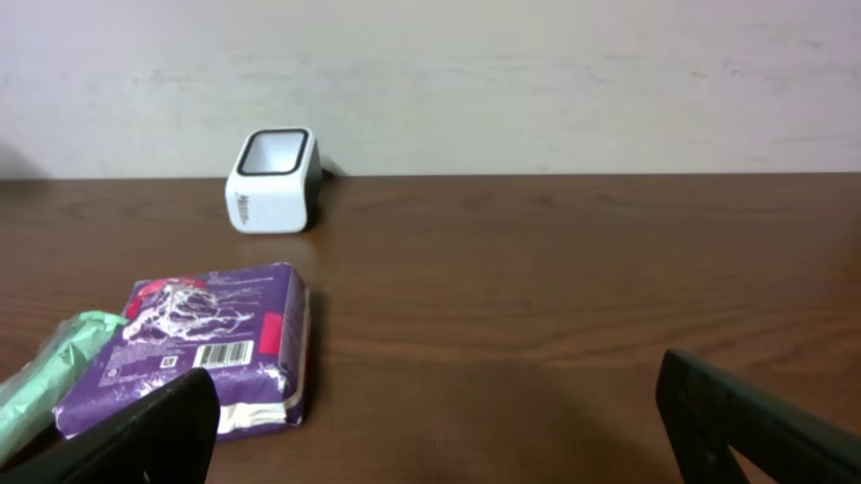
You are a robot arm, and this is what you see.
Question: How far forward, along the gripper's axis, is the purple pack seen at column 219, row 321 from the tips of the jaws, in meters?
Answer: ~0.161 m.

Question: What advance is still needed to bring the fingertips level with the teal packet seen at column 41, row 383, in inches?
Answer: ~5.5 in.

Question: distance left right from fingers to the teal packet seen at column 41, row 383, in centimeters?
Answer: Left by 24.8 cm.

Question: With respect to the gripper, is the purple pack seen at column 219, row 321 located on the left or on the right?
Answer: Left.

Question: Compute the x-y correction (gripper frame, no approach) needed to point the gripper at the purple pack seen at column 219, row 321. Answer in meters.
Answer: Left by 0.134 m, then down by 0.093 m.

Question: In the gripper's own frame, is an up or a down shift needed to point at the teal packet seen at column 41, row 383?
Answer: Down.

